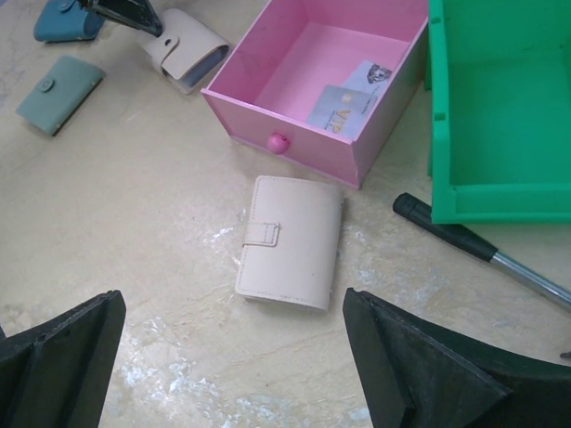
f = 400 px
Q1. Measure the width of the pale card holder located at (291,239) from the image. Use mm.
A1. That'd be about 75mm.

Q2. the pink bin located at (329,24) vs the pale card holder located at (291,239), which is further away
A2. The pink bin is further away.

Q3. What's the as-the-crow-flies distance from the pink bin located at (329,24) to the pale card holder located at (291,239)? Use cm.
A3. They're about 26.1cm apart.

